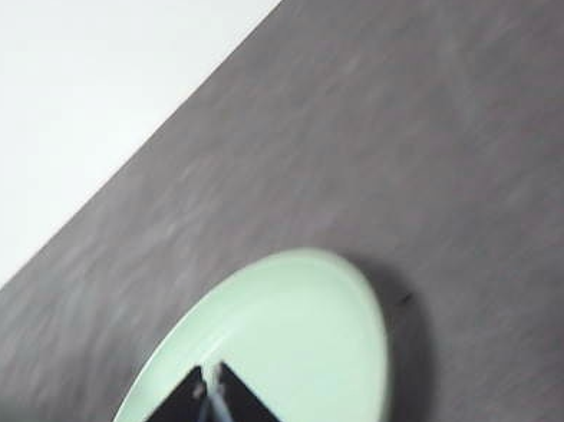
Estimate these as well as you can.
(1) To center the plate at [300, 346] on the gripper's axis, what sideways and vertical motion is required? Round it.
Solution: right 2 in, down 4 in
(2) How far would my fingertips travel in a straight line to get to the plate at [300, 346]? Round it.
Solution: 8 in
